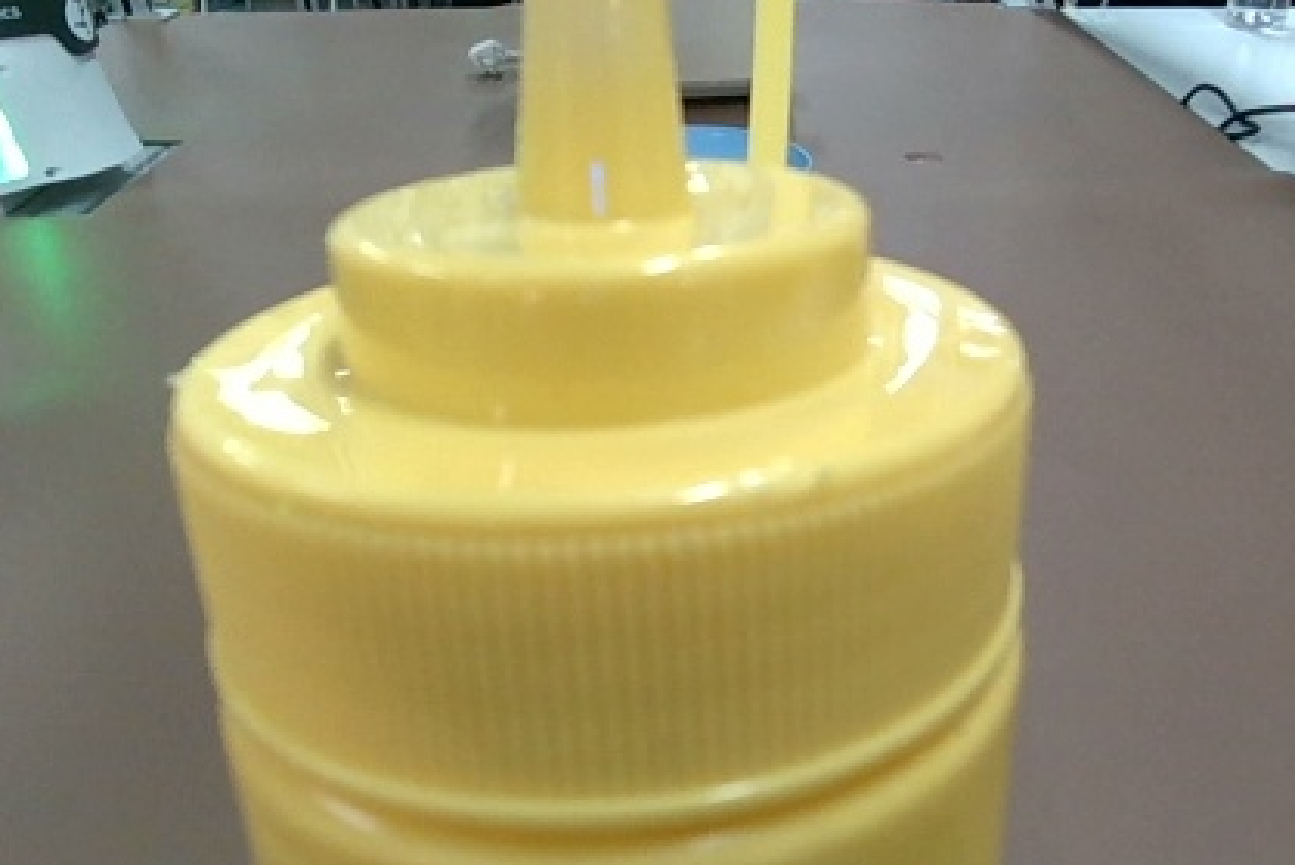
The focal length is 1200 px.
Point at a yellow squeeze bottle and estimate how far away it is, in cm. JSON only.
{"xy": [602, 513], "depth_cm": 6.4}
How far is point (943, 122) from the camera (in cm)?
109.3
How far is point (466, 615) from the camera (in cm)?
6.4
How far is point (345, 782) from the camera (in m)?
0.071
